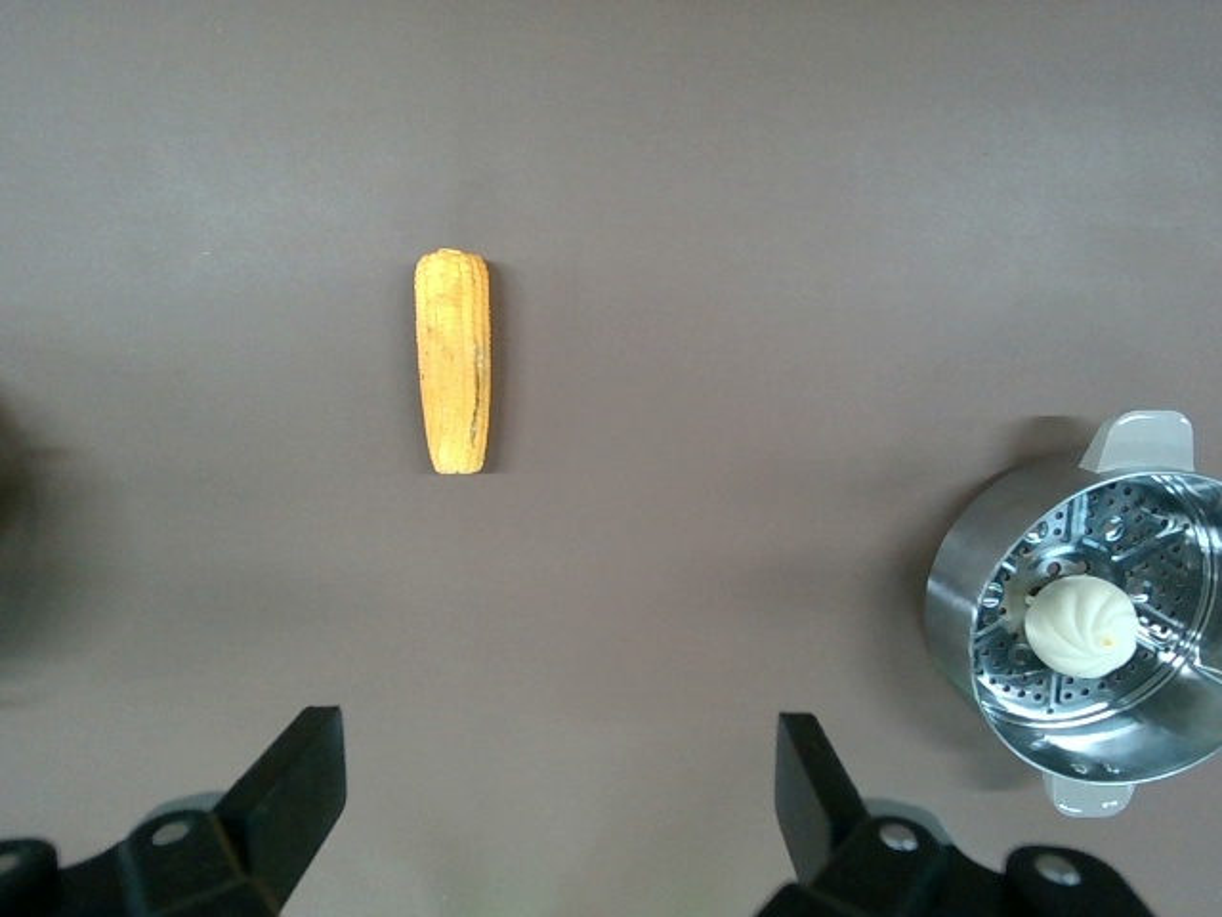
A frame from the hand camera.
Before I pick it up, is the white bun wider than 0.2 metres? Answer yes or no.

no

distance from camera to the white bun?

0.536 metres

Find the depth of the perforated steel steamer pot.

0.528 metres

